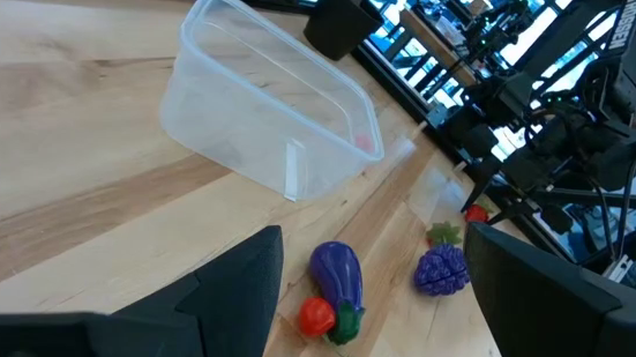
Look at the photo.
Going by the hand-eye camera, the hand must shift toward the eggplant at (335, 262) down.
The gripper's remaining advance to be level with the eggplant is 144 millimeters.
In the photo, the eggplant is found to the left of the gripper.
